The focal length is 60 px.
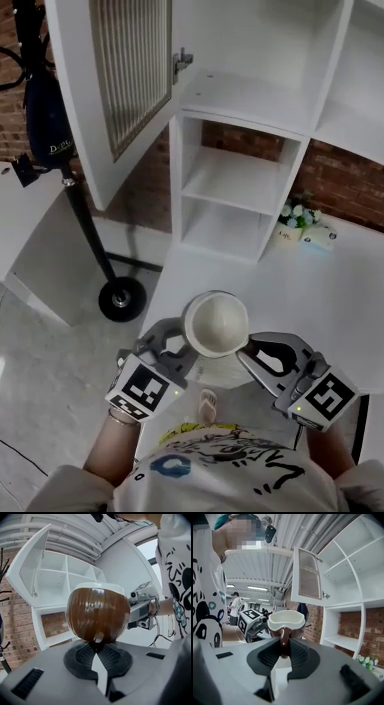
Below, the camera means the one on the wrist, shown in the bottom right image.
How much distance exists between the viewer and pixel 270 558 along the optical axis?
1.45m

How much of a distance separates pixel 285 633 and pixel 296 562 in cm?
54.5

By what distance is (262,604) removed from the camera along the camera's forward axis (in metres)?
4.14

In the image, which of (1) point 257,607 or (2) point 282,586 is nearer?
(2) point 282,586

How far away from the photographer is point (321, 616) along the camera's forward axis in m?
0.81

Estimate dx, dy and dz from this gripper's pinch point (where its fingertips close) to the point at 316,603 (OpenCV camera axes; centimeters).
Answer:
(22.4, -9.2, 29.6)

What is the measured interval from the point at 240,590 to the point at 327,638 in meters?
5.56

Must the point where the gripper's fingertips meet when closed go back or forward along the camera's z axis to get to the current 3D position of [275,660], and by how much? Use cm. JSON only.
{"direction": "back", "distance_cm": 2.8}

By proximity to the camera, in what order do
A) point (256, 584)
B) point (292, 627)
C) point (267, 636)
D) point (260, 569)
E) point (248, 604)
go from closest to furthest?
point (292, 627), point (267, 636), point (260, 569), point (256, 584), point (248, 604)

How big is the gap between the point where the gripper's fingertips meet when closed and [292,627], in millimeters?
29

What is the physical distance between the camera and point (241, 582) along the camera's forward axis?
262.6 centimetres

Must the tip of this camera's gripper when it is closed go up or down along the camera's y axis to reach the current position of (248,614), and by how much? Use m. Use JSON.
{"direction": "up", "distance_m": 0.034}

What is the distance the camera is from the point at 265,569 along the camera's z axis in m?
2.03

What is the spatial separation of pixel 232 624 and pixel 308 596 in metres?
2.67

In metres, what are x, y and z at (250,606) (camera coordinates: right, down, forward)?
(-2.996, -0.188, 3.901)

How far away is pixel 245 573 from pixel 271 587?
6.238 ft

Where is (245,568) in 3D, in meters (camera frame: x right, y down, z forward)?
(-1.935, -1.882, 1.769)

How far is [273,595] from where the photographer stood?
4084 millimetres

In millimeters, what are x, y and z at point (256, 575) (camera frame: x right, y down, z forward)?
(-1632, -1785, 2422)

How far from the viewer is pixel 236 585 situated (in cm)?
291.5

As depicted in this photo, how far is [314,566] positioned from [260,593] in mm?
4206

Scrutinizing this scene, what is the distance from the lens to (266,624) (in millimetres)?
202

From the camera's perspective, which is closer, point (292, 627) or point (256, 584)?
point (292, 627)

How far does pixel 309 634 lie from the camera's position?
39.47 inches

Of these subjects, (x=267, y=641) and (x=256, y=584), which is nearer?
(x=267, y=641)

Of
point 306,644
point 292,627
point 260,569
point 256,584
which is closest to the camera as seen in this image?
point 306,644

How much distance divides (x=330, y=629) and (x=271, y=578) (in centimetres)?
321.2
